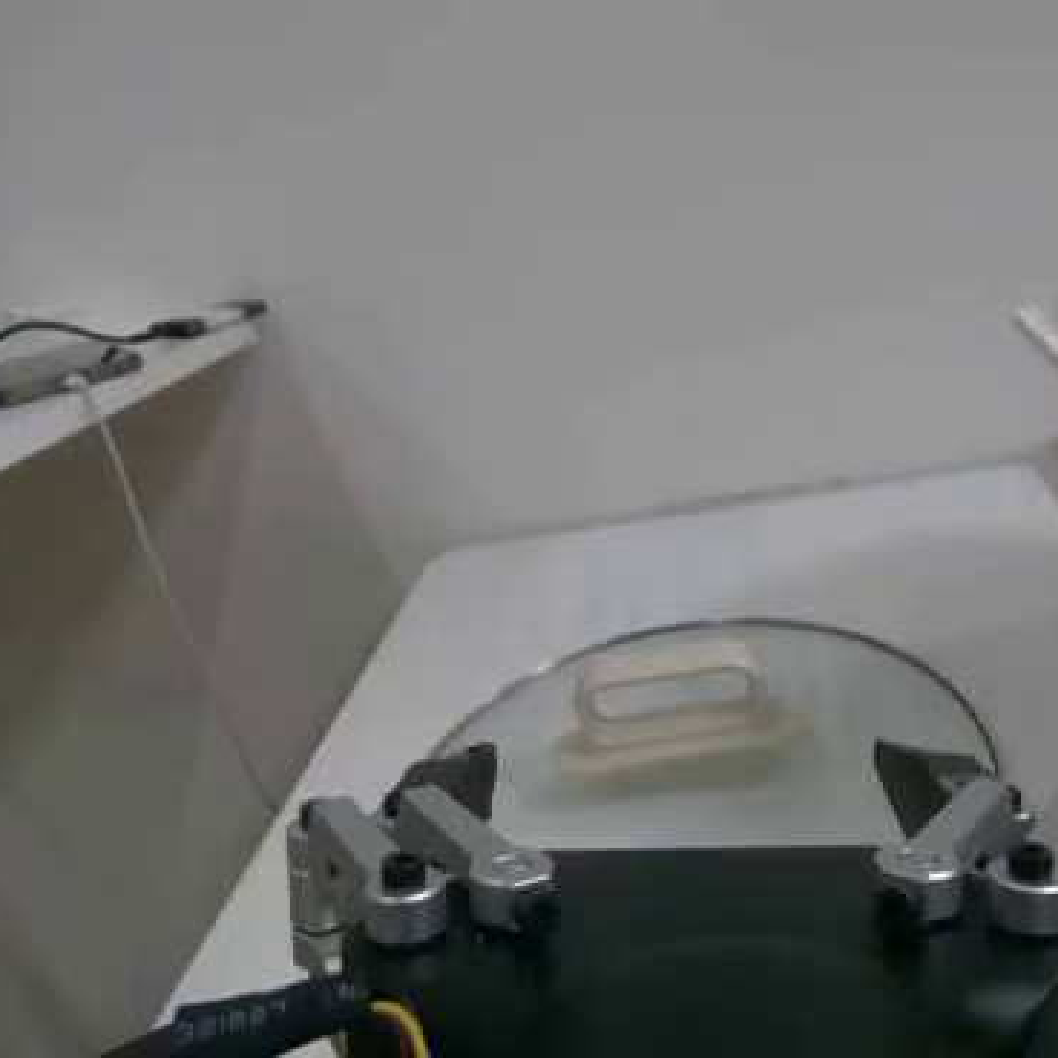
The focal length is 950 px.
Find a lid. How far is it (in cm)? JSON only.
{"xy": [691, 737], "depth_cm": 42.9}
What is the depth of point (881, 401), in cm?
71.5
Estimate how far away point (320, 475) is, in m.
0.774
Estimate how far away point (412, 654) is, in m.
0.621
